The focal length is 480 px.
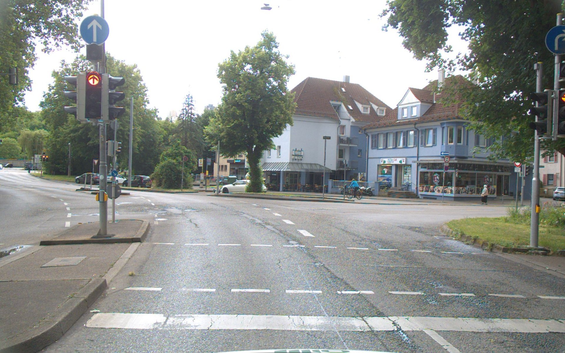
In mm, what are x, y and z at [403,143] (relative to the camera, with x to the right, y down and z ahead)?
(12145, -2944, 49661)

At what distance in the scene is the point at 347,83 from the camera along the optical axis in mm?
66713

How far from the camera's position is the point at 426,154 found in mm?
46767

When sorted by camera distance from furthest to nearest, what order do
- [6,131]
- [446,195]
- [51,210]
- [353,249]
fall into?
[6,131], [446,195], [51,210], [353,249]

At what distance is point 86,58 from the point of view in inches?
367

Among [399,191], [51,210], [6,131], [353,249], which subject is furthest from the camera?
[6,131]

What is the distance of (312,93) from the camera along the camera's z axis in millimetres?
61328

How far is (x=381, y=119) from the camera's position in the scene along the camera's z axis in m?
54.6

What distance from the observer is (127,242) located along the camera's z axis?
10.0m

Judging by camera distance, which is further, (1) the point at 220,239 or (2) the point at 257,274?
(1) the point at 220,239

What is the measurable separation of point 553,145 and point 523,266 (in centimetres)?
613

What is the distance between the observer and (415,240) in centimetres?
1220

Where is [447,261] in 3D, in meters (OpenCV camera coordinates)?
(3.07, 1.61, 9.09)

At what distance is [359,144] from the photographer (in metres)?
61.4

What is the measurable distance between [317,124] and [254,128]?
21817mm

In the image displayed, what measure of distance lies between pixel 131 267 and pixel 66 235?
4322mm

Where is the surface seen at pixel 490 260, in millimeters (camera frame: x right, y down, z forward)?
(4086, 1667, 9518)

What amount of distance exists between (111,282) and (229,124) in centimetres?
2926

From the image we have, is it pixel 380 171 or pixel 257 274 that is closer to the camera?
pixel 257 274

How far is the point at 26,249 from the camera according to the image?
961cm

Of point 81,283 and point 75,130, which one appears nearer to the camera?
point 81,283

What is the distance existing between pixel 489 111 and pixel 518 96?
99 centimetres

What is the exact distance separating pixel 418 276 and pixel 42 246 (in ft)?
24.9
